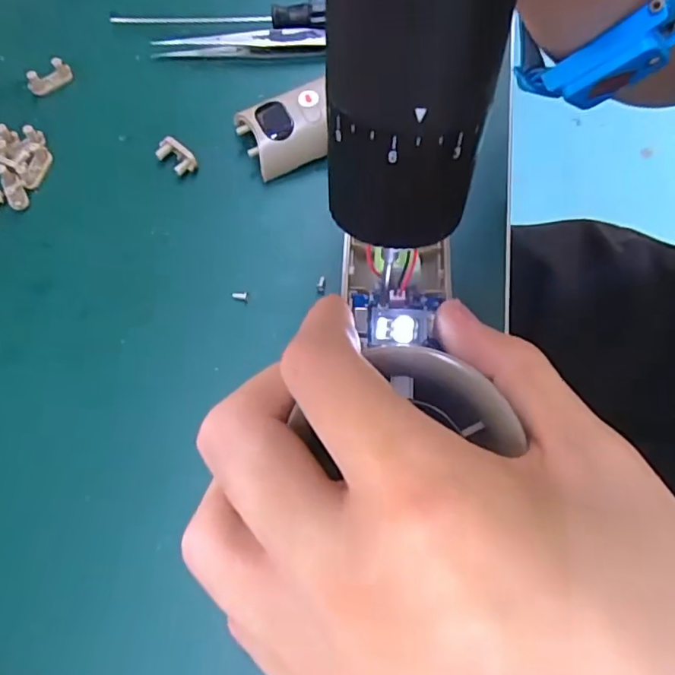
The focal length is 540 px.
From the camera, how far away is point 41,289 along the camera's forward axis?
20.5 centimetres

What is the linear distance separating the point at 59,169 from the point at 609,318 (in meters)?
0.31

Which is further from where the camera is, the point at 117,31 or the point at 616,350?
the point at 616,350

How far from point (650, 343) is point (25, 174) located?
339 mm

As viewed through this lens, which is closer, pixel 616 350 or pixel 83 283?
pixel 83 283

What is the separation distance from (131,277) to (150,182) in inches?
1.78

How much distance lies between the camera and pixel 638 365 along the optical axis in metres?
0.32

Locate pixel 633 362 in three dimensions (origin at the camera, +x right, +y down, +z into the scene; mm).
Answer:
(178, 15, 324)

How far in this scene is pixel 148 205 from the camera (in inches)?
8.69

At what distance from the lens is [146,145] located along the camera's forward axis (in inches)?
9.08

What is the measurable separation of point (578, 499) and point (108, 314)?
6.63 inches

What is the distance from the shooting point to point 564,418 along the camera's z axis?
4.96 inches

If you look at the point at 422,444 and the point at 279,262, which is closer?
the point at 422,444

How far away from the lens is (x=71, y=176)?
227 mm

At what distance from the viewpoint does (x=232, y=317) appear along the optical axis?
20.0cm

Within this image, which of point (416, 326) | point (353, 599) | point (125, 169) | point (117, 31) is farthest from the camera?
point (117, 31)

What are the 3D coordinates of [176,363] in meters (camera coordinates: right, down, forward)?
(-0.058, 0.009, 0.195)

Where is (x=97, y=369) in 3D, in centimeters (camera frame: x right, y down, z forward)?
(-8.6, 1.2, 19.2)

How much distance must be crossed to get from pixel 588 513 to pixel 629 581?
0.042 feet

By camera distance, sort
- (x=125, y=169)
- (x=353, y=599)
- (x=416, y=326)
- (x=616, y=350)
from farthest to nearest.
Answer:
(x=616, y=350)
(x=125, y=169)
(x=416, y=326)
(x=353, y=599)

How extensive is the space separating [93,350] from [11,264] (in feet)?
0.17

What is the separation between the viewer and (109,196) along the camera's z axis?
0.22m

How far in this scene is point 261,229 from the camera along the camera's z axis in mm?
216
